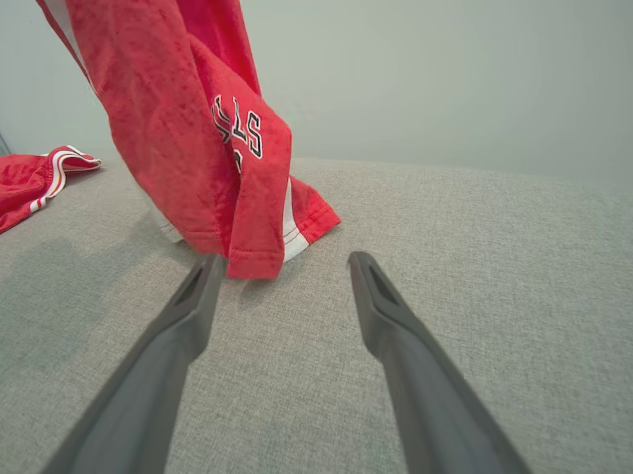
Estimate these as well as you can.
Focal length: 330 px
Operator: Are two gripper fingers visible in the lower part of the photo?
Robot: Yes, two are visible.
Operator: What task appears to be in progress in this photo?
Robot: Red clothing appears to be being handled, possibly to sort or fold it.
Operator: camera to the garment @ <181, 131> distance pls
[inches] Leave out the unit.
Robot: 6.8
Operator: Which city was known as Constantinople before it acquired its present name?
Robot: The city now called Istanbul was formerly known as Constantinople.
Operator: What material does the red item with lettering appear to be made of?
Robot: It appears to be made of fabric.
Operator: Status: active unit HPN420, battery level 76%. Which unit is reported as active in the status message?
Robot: The active unit is reported as HPN420.
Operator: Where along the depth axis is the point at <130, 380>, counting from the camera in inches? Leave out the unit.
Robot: 2.3
